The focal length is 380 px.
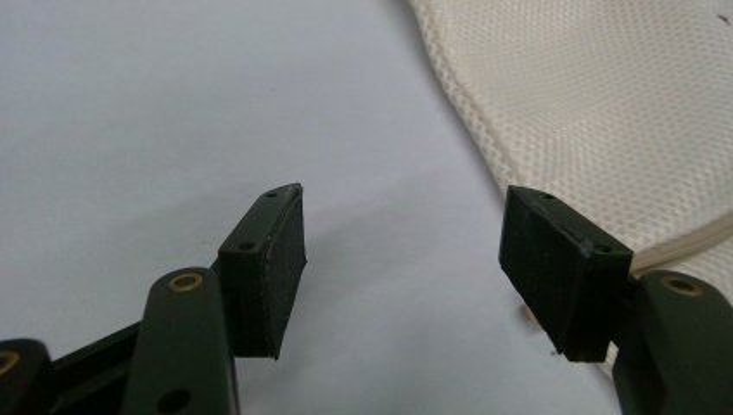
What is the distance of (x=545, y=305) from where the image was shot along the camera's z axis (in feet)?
0.272

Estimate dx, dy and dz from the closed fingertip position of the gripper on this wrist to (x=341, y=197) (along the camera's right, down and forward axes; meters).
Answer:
(-0.020, -0.006, 0.032)

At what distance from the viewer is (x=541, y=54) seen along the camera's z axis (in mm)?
202

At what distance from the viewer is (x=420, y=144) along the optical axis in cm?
16.1

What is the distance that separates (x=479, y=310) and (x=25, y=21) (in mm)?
211

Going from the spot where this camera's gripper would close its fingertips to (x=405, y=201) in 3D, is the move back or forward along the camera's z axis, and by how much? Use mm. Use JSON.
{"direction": "forward", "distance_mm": 37}

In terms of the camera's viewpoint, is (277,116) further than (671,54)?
No

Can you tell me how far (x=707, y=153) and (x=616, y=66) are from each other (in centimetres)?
6.4

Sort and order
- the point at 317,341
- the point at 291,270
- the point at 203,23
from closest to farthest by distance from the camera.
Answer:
the point at 291,270
the point at 317,341
the point at 203,23

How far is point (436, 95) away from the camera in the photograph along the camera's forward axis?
17.5 cm

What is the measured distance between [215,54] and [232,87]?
2.0 cm

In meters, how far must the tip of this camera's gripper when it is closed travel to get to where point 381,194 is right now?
0.037

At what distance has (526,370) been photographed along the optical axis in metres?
0.132

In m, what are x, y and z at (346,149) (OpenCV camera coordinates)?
(-0.008, -0.024, 0.153)

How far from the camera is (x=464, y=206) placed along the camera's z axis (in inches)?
5.99

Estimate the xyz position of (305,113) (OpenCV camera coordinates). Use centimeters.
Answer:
(-2.6, -3.9, 15.6)

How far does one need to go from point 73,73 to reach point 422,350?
16.8cm

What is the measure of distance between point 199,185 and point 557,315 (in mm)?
119

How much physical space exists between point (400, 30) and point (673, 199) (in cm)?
15.5

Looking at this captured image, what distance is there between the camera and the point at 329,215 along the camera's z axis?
14.0cm

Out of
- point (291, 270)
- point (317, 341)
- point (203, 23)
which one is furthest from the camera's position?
point (203, 23)

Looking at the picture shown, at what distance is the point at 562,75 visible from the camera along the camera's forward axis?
198mm

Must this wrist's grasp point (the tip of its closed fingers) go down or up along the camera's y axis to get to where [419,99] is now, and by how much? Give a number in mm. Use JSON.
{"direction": "up", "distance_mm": 51}

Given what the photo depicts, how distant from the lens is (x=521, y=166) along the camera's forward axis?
166 mm

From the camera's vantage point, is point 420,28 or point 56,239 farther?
point 420,28

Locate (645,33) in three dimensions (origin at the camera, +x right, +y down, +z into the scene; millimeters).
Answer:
(163, -102, 217)

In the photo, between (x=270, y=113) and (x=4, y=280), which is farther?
(x=270, y=113)
